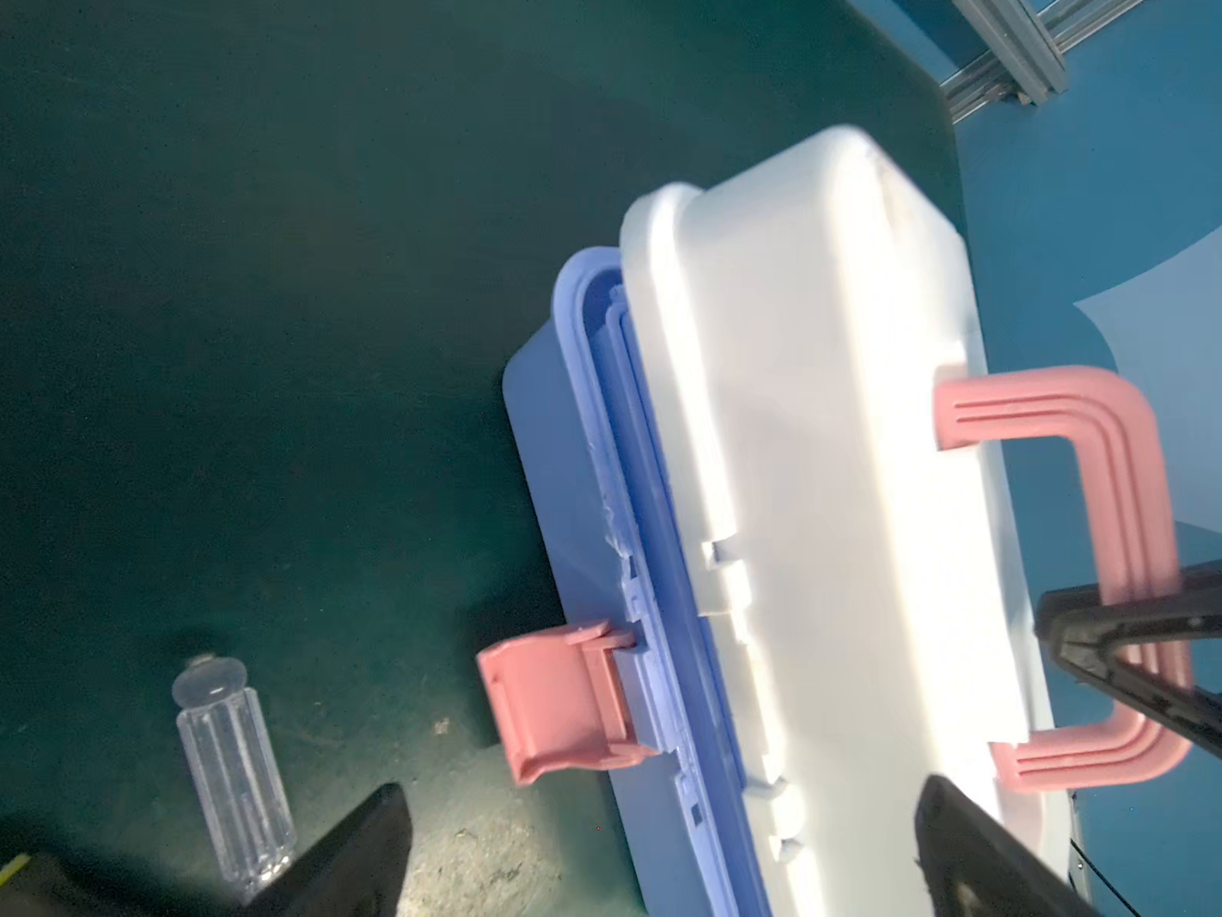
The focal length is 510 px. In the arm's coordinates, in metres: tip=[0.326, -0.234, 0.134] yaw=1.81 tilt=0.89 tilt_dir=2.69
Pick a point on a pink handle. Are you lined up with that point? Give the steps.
Pink handle: pixel (1116, 444)
Going straight down, the gripper lands at: (453, 692)
Gap right in the image ~ 0.132 m
Gap up in the image ~ 0.073 m
Image right, in the arm's axes = (cos(yaw), sin(yaw)) = (cos(1.81), sin(1.81)) = (-0.237, 0.972)
Image up, in the arm's axes = (-sin(yaw), cos(yaw)) = (-0.972, -0.237)
Move = gap right * image right + gap up * image up = 0.132 * (-0.237, 0.972) + 0.073 * (-0.972, -0.237) = (-0.102, 0.111) m
Goal = tip + move = (0.326, -0.234) + (-0.102, 0.111) = (0.224, -0.123) m
Length of the move = sqrt((-0.102)**2 + 0.111**2) = 0.151 m
Lined up (within 0.02 m)? 0.151 >= 0.02, so no
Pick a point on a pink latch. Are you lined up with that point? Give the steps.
Pink latch: pixel (553, 715)
Going straight down, the gripper lands at: (453, 692)
Gap right in the image ~ 0.023 m
Gap up in the image ~ -0.006 m
Image right, in the arm's axes = (cos(yaw), sin(yaw)) = (cos(1.81), sin(1.81)) = (-0.237, 0.972)
Image up, in the arm's axes = (-sin(yaw), cos(yaw)) = (-0.972, -0.237)
Move = gap right * image right + gap up * image up = 0.023 * (-0.237, 0.972) + (-0.006) * (-0.972, -0.237) = (0.000, 0.024) m
Goal = tip + move = (0.326, -0.234) + (0.000, 0.024) = (0.326, -0.210) m
Length of the move = sqrt(0.000**2 + 0.024**2) = 0.024 m
Lined up (within 0.02 m)? 0.024 >= 0.02, so no
